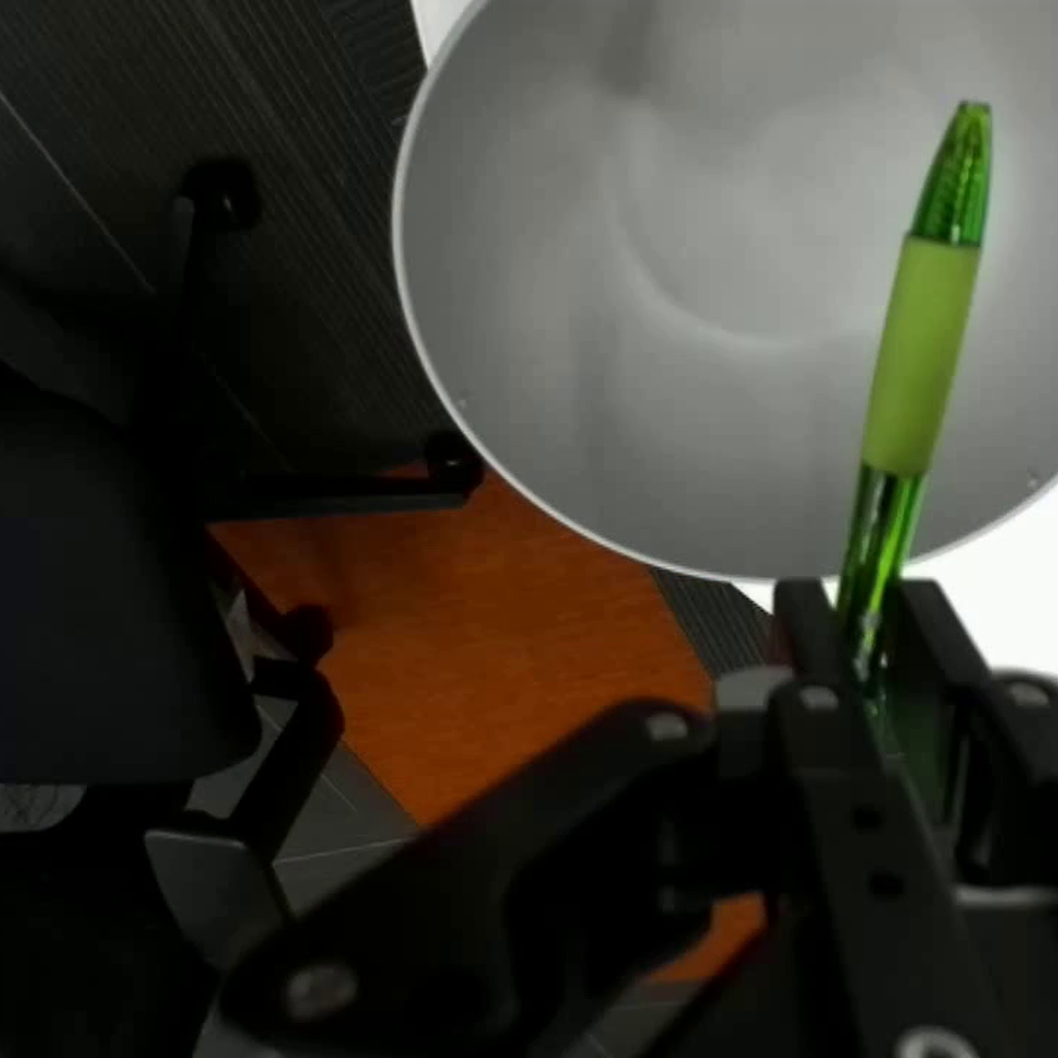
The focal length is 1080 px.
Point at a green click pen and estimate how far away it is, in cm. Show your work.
Position in the image: (927, 310)
Edge pixels: (874, 384), (947, 400)
Size in the image = √((947 - 874)² + (400 - 384)²) = 75 px
True size ≈ 1.1 cm
Depth = focal length · true size / size in the image = 1080 · 1.1 / 75 = 15.8 cm
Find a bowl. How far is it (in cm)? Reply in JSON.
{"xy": [660, 166], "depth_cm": 29.1}
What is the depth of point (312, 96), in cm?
100.7
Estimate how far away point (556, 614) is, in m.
1.374
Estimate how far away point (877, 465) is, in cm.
16.1
